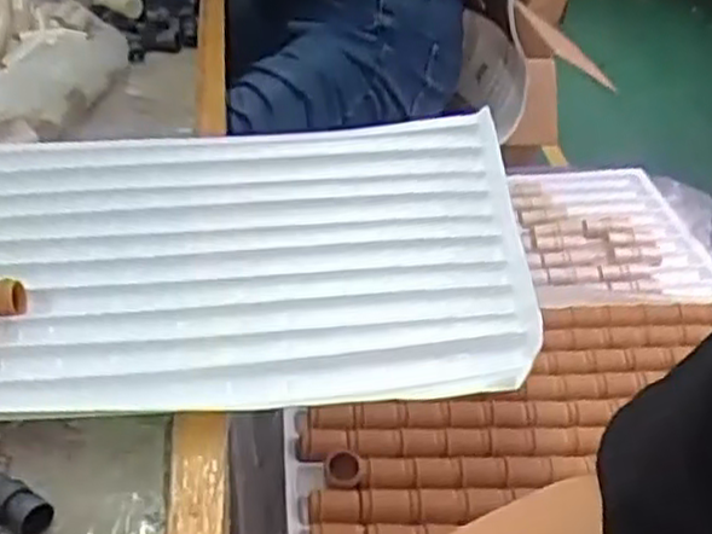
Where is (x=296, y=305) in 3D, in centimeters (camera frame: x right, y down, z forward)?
(-3.7, 2.4, 56.4)

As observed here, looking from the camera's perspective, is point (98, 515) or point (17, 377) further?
point (17, 377)

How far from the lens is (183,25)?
1.038m

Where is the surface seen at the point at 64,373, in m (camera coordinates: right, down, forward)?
(-0.172, 0.063, 0.529)

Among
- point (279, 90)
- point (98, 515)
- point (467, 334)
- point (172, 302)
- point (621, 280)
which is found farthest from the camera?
point (279, 90)

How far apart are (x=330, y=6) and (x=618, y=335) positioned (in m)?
0.631

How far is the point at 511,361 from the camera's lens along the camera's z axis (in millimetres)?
490

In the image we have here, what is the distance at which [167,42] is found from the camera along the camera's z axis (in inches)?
39.59

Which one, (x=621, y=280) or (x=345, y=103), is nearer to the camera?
(x=621, y=280)

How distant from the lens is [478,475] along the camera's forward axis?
25.32 inches

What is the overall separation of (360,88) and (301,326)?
0.693 metres

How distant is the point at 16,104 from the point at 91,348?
328 mm

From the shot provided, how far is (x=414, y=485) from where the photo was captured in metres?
0.633

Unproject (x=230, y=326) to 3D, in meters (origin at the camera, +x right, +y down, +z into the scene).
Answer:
(-0.078, 0.037, 0.554)

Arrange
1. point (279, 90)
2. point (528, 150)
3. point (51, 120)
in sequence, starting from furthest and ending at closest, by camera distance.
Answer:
point (528, 150) → point (279, 90) → point (51, 120)

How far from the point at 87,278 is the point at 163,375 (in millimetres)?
127

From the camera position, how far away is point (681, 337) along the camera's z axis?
79.4 cm

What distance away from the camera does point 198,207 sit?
66.2cm

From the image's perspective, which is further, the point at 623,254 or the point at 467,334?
the point at 623,254

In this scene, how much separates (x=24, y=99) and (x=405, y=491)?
0.478m

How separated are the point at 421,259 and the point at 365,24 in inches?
25.98

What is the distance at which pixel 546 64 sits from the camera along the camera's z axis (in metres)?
1.825

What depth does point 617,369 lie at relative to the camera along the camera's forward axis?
75.6 centimetres
